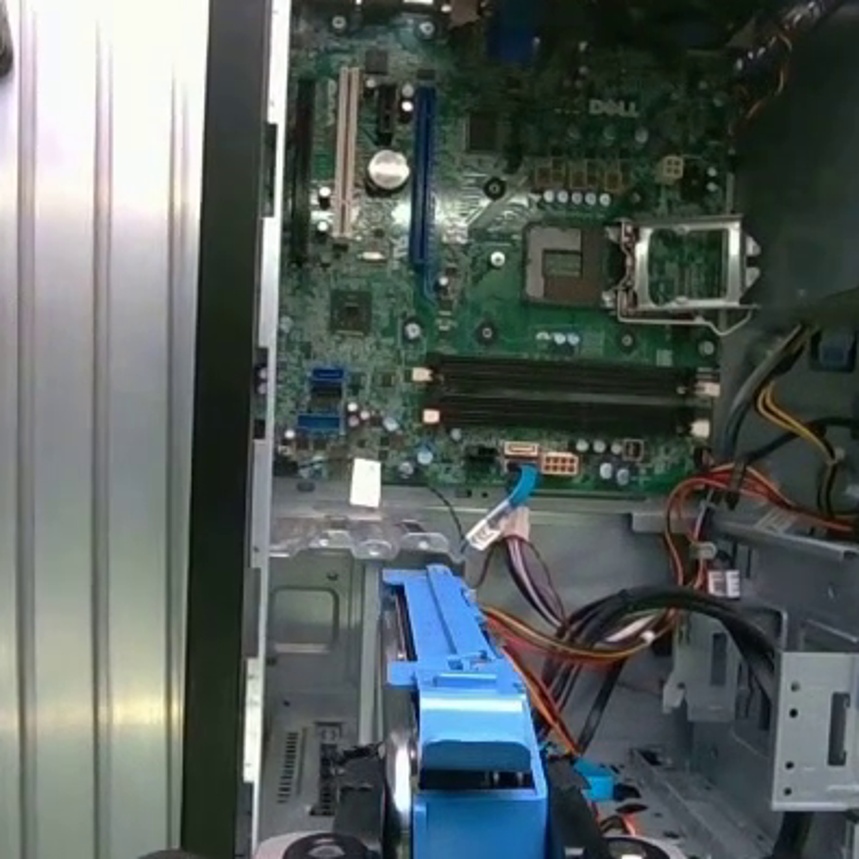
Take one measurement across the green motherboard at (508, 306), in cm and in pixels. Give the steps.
Actual span ≈ 21.8 cm
Opposite edges: (499, 486), (522, 67)
Apparent span = √((522 − 499)² + (486 − 67)²) = 420 px
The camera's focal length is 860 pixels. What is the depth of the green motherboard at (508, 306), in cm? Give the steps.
Depth = focal length × actual span / apparent span = 860 × 21.8 / 420 = 44.6 cm
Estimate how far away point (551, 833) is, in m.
0.131
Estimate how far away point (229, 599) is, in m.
0.292
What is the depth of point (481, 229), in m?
0.447
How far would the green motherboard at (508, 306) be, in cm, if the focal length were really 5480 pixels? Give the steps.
Depth = focal length × actual span / apparent span = 5480 × 21.8 / 420 = 284.4 cm
